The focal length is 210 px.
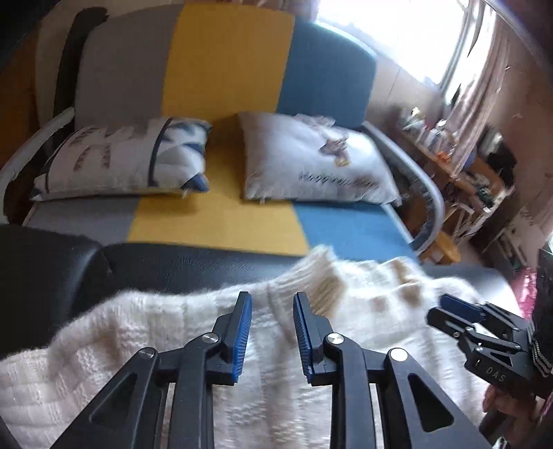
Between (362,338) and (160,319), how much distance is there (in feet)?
0.42

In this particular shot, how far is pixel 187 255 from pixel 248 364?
97 mm

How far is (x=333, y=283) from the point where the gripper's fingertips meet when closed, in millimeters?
38

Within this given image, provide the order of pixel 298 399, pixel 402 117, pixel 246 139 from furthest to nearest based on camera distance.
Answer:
pixel 402 117
pixel 246 139
pixel 298 399

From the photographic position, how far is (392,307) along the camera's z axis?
0.461 ft

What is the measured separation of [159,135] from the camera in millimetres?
407

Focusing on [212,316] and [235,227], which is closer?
[212,316]

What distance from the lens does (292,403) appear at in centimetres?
8.7

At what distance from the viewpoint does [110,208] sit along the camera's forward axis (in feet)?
1.24

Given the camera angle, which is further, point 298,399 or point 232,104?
point 232,104

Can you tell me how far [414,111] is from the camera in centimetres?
87.6

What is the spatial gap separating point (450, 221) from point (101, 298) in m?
1.53

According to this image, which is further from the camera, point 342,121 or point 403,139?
point 403,139

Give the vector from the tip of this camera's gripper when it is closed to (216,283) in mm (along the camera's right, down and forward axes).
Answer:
(-41, -4, 17)

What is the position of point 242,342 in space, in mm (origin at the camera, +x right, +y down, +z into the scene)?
(-13, 42, 81)

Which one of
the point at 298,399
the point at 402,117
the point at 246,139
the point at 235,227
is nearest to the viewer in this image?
the point at 298,399

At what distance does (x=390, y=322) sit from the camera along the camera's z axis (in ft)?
0.43

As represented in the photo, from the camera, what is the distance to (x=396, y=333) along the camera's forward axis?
5.07 inches

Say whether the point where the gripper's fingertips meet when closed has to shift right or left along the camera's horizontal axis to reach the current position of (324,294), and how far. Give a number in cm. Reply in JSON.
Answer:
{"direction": "right", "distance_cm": 3.1}

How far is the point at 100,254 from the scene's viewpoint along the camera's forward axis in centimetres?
13.6

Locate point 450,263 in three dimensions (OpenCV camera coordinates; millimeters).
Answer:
(945, 121, 839)

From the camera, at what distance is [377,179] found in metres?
0.60

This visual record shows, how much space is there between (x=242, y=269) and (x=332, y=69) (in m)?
0.77

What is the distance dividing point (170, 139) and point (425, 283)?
0.53m

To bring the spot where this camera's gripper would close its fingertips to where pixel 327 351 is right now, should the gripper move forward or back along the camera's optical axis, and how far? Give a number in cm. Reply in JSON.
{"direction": "back", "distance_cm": 5.8}

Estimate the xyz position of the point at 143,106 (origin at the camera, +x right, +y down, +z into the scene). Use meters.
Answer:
(-0.412, -0.426, 0.484)

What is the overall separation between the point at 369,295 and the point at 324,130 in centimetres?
57.6
